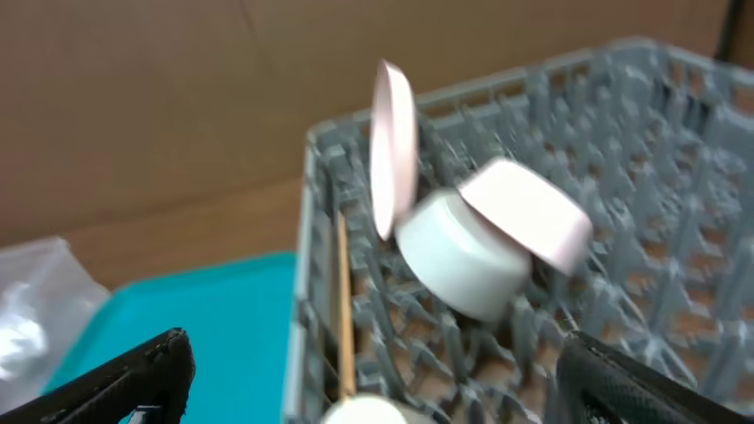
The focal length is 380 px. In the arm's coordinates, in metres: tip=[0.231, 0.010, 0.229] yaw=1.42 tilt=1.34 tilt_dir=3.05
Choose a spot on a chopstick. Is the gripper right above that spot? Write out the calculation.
Chopstick: pixel (344, 307)
Spot straight below the gripper: below the picture
Error right in the picture ≈ -0.088 m
Error up in the picture ≈ 0.192 m
Picture right, in the arm's axes = (cos(yaw), sin(yaw)) = (cos(1.42), sin(1.42)) = (0.150, 0.989)
Picture up, in the arm's axes = (-sin(yaw), cos(yaw)) = (-0.989, 0.150)
Move = error right · picture right + error up · picture up = -0.088 · (0.150, 0.989) + 0.192 · (-0.989, 0.150) = (-0.203, -0.058) m
Goal = tip + move = (0.231, 0.010) + (-0.203, -0.058) = (0.028, -0.048) m
Distance to move = √((-0.203)² + (-0.058)²) = 0.211 m
Lined up (within 0.02 m)? 0.211 ≥ 0.02, so no
